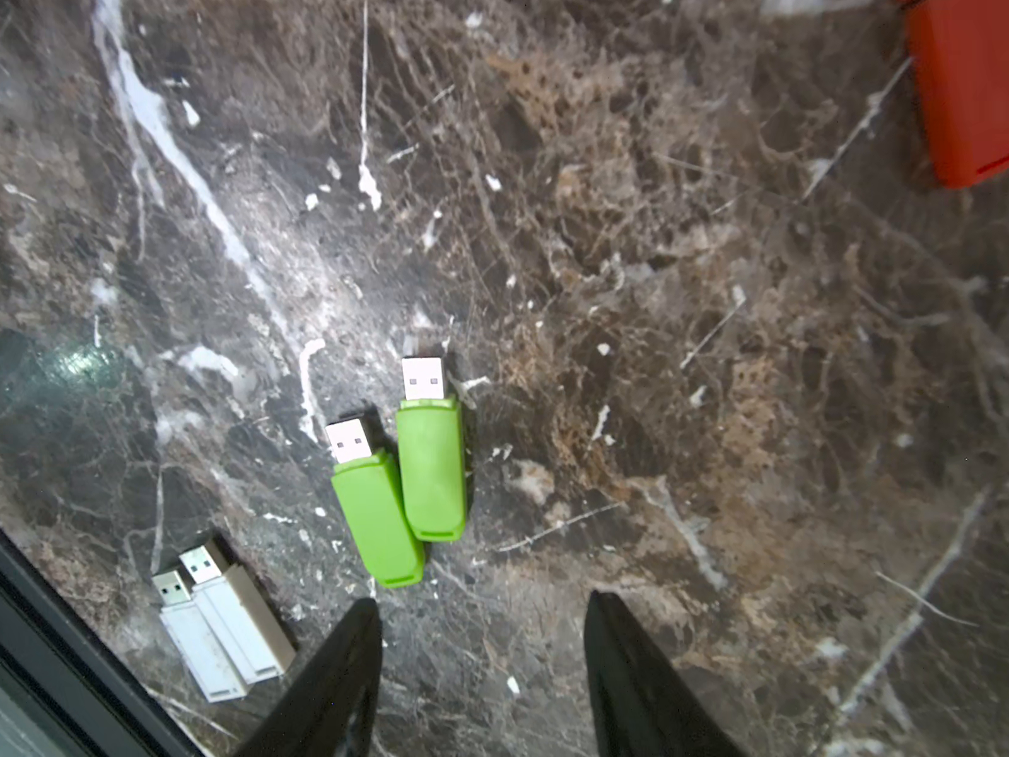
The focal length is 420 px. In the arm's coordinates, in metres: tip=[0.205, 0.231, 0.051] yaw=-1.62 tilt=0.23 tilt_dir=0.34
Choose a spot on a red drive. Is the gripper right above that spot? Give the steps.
Red drive: at (968, 38)
Where the gripper would land: (500, 510)
Error right in the picture ≈ 0.096 m
Error up in the picture ≈ 0.114 m
Picture right, in the arm's axes = (cos(yaw), sin(yaw)) = (cos(-1.62), sin(-1.62)) = (-0.049, -0.999)
Picture up, in the arm's axes = (-sin(yaw), cos(yaw)) = (0.999, -0.049)
Move = error right × picture right + error up × picture up = 0.096 × (-0.049, -0.999) + 0.114 × (0.999, -0.049) = (0.109, -0.101) m
New position = tip + move = (0.205, 0.231) + (0.109, -0.101) = (0.314, 0.130) m
Length of the move = √(0.109² + (-0.101)²) = 0.149 m
Lined up (within 0.02 m)? 0.149 ≥ 0.02, so no
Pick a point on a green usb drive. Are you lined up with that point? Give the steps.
Green usb drive: at (363, 474)
Where the gripper would land: (500, 510)
Error right in the picture ≈ -0.042 m
Error up in the picture ≈ 0.013 m
Picture right, in the arm's axes = (cos(yaw), sin(yaw)) = (cos(-1.62), sin(-1.62)) = (-0.049, -0.999)
Picture up, in the arm's axes = (-sin(yaw), cos(yaw)) = (0.999, -0.049)
Move = error right × picture right + error up × picture up = -0.042 × (-0.049, -0.999) + 0.013 × (0.999, -0.049) = (0.015, 0.041) m
New position = tip + move = (0.205, 0.231) + (0.015, 0.041) = (0.220, 0.272) m
Length of the move = √(0.015² + 0.041²) = 0.044 m
Lined up (within 0.02 m)? 0.044 ≥ 0.02, so no
